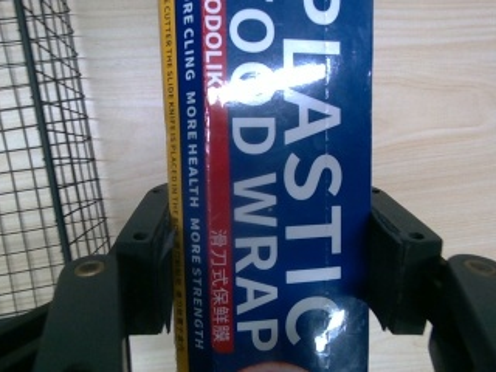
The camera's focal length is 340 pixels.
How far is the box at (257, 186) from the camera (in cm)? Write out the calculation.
Physical size ≈ 4.7 cm
Edges: (169, 186), (369, 186)
Size in pixels = 369 - 169 = 200 px
Depth = focal length * physical size / size in pixels = 340 * 4.7 / 200 = 8.0 cm
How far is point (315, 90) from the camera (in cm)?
7.6
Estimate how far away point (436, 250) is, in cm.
7.0
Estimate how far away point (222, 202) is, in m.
0.075
